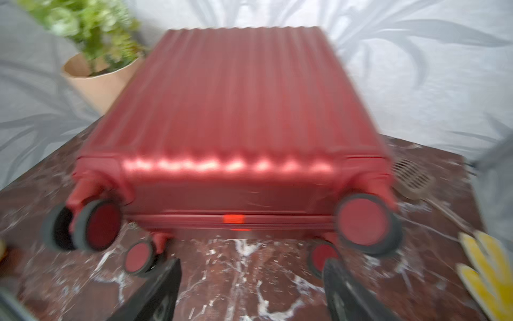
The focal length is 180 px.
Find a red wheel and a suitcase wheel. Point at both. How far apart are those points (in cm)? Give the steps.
Red wheel: at (323, 251), depth ≈ 32.4 cm
Suitcase wheel: at (98, 220), depth ≈ 20.3 cm
Offset in the image plane ≈ 31.5 cm
Depth offset = 32.4 − 20.3 = 12.1 cm
Straight-line distance = √(offset in the image plane² + depth offset²) = √(31.5² + 12.1²) = 33.7 cm
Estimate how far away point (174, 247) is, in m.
0.38
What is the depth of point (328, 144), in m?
0.21
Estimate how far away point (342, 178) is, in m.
0.20
